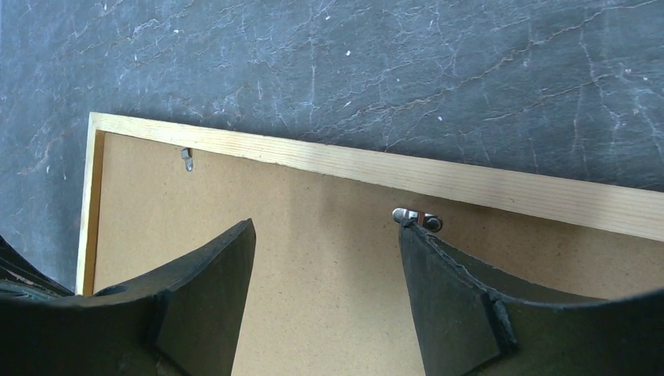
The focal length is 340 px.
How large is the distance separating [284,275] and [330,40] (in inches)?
5.45

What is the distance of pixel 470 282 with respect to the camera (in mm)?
80

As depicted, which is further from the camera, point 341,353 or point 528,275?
point 341,353

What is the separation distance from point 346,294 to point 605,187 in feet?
0.403

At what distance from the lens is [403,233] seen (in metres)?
0.142

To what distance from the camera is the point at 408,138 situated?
164 millimetres

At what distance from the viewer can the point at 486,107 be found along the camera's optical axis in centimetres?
14.6

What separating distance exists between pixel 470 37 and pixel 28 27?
54.1 cm

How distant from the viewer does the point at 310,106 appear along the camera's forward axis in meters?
0.195

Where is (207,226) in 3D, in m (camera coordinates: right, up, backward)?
(-0.083, -0.026, -0.230)

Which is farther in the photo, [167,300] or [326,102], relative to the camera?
[326,102]

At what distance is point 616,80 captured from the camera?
0.123 m

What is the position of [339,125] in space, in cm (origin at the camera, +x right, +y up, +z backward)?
(0.5, 3.5, -18.5)

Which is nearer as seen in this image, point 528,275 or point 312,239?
point 528,275

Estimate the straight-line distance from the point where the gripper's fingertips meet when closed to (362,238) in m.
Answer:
0.033

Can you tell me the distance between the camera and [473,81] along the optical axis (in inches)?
5.84

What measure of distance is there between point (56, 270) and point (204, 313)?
0.412 m

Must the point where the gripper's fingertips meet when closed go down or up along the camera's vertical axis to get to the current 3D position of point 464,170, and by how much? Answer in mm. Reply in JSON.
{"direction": "up", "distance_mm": 24}

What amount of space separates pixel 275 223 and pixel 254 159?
0.135ft

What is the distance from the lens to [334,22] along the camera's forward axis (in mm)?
186

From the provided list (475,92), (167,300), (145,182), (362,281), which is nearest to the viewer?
(167,300)

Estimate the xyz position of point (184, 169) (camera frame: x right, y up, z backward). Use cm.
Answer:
(-10.4, 1.4, -24.1)

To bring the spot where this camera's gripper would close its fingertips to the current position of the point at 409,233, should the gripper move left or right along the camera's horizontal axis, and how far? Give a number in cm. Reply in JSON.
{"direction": "right", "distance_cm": 3.3}

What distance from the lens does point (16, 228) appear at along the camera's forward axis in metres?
0.451

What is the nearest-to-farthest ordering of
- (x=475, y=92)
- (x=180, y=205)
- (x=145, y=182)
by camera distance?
(x=475, y=92)
(x=180, y=205)
(x=145, y=182)

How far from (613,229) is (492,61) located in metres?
0.080

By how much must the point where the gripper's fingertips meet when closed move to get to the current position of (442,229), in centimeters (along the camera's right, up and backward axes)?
(5.2, -0.1, -0.3)
